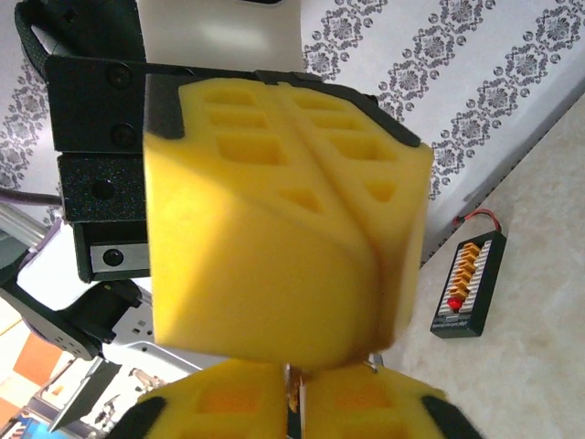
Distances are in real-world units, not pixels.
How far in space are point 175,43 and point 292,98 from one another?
57 millimetres

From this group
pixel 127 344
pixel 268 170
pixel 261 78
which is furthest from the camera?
pixel 127 344

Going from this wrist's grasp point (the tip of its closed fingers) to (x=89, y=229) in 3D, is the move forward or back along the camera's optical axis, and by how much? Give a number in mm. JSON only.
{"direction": "forward", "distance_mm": 18}

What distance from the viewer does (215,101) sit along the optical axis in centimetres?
7.6

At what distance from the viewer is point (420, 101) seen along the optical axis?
0.591 m

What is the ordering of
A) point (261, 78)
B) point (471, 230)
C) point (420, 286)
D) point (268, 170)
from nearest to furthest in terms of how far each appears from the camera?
1. point (268, 170)
2. point (261, 78)
3. point (471, 230)
4. point (420, 286)

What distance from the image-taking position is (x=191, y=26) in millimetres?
115

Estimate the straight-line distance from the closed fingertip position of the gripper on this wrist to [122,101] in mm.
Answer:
82

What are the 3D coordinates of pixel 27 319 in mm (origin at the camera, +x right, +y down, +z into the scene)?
(-280, 102, 376)

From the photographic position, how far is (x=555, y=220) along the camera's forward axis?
15.99 inches

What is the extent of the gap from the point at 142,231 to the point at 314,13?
56.2 cm

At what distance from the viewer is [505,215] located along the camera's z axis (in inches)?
19.36

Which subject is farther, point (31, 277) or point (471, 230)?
point (471, 230)

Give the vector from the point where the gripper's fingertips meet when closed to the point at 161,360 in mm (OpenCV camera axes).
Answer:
(-142, 113, 293)

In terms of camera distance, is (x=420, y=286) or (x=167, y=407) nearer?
(x=167, y=407)

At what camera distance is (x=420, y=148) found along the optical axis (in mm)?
69

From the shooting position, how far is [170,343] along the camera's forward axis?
58mm

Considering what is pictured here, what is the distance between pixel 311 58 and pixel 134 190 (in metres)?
0.551

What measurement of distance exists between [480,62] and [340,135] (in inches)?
24.33

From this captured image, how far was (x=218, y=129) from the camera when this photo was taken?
61 mm

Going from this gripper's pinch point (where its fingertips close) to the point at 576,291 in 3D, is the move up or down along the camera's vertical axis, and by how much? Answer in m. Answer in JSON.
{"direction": "down", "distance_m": 0.028}

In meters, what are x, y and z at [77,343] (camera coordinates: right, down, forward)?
(-0.224, 0.125, 0.370)

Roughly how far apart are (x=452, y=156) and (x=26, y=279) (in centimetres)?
61.9

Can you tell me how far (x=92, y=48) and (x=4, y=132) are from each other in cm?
64.4

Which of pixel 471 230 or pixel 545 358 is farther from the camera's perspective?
pixel 471 230

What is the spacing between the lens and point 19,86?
595 millimetres

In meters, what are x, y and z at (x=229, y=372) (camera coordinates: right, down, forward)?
(-0.013, 0.031, 0.074)
